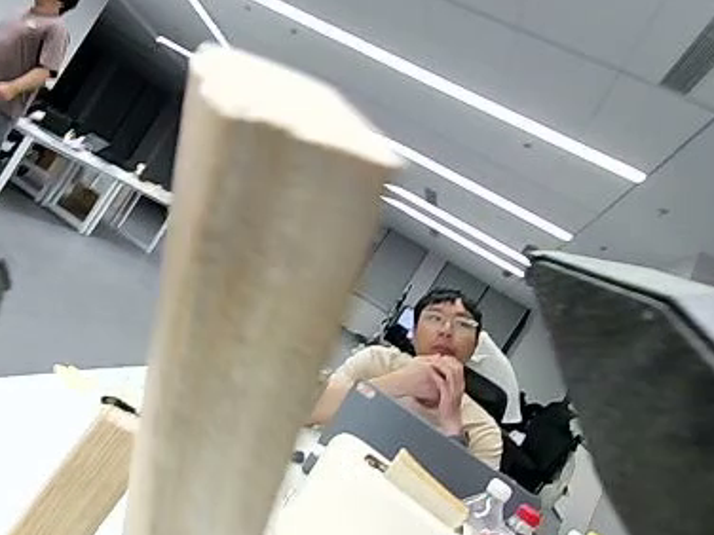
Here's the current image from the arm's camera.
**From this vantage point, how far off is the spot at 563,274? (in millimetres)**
Roughly 97 mm.

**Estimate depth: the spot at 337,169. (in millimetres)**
It's about 69 mm away.

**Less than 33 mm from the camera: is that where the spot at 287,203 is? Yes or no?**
No

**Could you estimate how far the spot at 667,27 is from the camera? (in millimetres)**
2679 mm from the camera.

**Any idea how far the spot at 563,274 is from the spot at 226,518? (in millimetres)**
I get 69 mm.

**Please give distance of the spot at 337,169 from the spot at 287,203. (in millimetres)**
Somewhere around 7 mm.

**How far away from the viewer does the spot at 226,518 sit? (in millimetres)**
Estimated at 95 mm.

